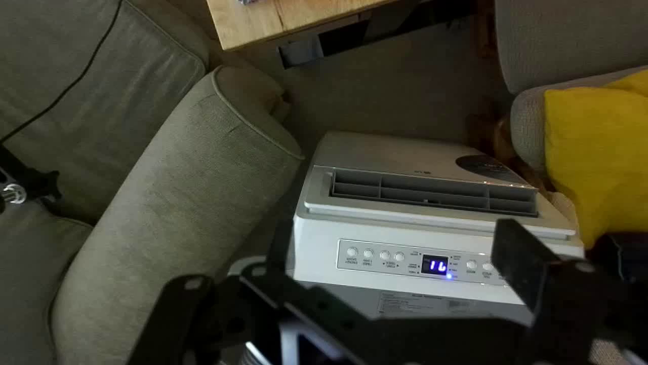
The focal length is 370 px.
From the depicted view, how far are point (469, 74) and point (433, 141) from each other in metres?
0.276

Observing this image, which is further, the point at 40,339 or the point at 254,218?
the point at 40,339

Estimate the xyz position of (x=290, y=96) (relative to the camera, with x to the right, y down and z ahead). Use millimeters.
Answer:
(-125, -315, 1321)

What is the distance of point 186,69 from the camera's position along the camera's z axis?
2.997ft

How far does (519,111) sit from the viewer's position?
88.8 centimetres

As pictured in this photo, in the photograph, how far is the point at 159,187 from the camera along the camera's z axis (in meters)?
0.721

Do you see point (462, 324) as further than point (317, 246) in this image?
No

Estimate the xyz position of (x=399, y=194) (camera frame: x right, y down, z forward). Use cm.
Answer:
(12.7, 1.7, 64.7)

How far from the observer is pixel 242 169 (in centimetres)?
70.2

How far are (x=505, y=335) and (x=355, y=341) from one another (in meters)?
0.038

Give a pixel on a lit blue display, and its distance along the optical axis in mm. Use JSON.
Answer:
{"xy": [435, 264], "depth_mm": 579}

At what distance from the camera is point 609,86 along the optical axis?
77.9 centimetres

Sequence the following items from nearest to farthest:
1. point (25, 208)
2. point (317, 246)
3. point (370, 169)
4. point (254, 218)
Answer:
point (317, 246), point (370, 169), point (254, 218), point (25, 208)

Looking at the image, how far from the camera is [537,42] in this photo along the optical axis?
893mm

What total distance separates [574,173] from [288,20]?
2.294ft

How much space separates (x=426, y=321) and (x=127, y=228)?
0.775 m

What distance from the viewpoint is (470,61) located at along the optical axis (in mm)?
1263

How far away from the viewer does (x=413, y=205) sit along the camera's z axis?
62.6 cm
